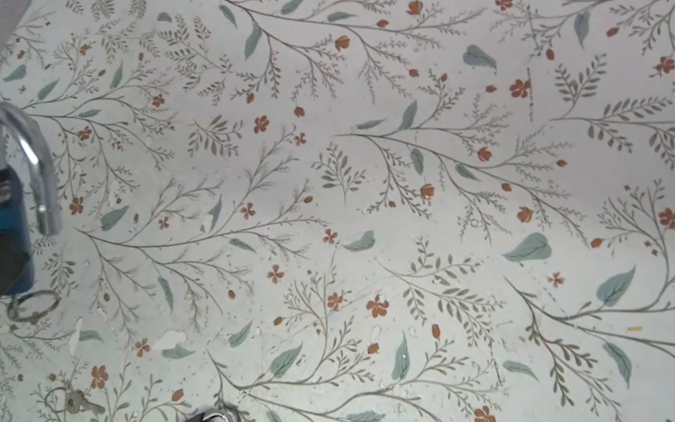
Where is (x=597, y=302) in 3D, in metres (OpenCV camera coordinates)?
(0.181, 0.059, 0.292)

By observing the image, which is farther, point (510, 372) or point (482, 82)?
point (482, 82)

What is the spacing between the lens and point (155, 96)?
0.49 meters

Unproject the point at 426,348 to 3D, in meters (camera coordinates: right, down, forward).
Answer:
(0.067, 0.094, 0.327)

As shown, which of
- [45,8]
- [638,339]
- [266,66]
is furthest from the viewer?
[45,8]

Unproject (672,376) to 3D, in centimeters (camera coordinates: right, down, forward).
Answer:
(21.5, 10.0, 26.5)

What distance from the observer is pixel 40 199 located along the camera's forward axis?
0.15 m

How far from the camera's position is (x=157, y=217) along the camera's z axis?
449 millimetres

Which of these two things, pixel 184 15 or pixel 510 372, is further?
pixel 184 15

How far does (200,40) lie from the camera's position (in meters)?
0.49

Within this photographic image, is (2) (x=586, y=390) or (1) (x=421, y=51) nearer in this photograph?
(2) (x=586, y=390)

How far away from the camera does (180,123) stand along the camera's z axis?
0.47 metres

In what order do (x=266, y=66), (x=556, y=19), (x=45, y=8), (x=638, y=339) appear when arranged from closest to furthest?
(x=638, y=339), (x=556, y=19), (x=266, y=66), (x=45, y=8)

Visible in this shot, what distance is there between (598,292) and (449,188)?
0.13 metres

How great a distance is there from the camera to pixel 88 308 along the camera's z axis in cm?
44.7

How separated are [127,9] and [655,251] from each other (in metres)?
0.58

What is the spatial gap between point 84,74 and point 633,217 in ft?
1.86

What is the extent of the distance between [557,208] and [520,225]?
3.0cm

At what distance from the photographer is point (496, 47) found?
14.57 inches

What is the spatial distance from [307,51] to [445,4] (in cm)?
13.7

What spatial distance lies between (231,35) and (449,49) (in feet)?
0.76

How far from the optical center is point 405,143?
0.38m

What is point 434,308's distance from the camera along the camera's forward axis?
33.2cm
